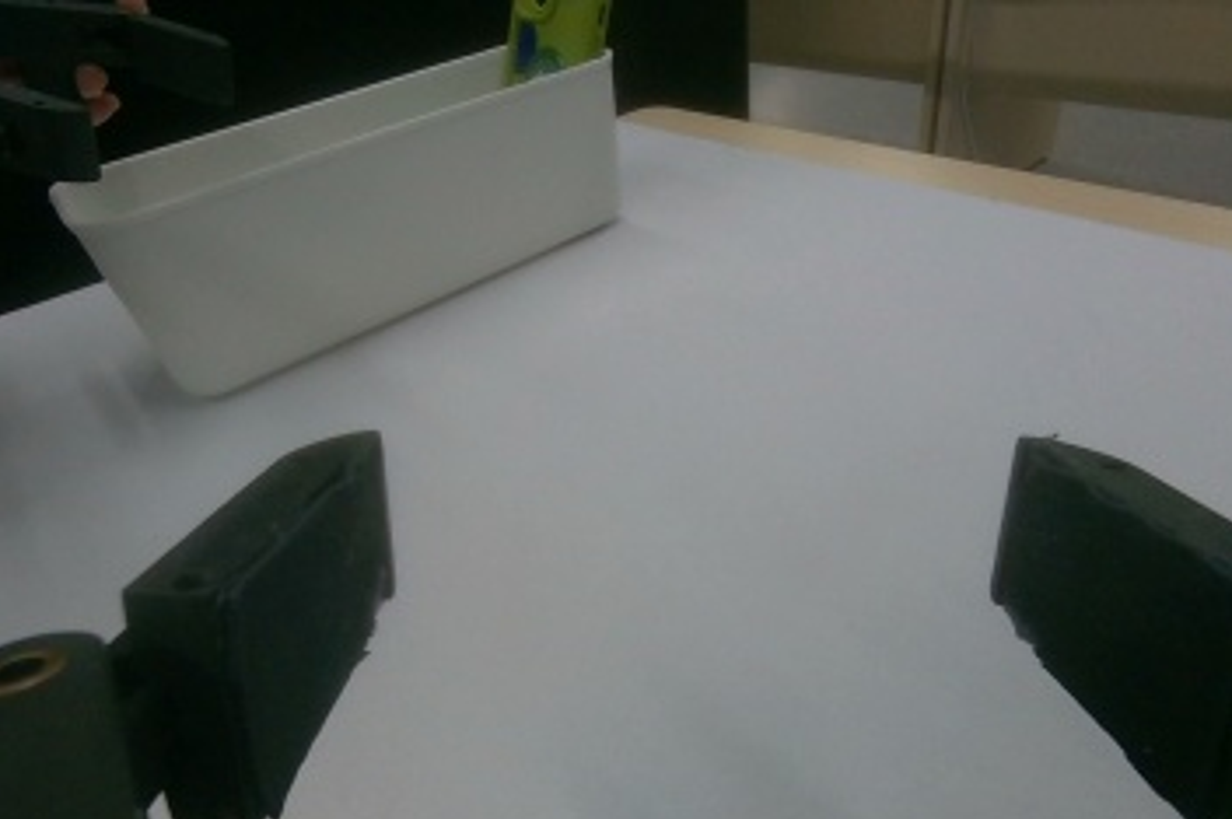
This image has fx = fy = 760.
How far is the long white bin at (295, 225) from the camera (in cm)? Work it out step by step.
Real size ≈ 25.5 cm
Opposite edges: (119, 293), (614, 140)
Size in pixels = √((614 - 119)² + (293 - 140)²) = 518 px
Depth = focal length × real size / size in pixels = 760 × 25.5 / 518 = 37.4 cm
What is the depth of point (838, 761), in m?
0.19
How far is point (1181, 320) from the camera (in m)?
0.31
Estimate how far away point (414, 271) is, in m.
0.39
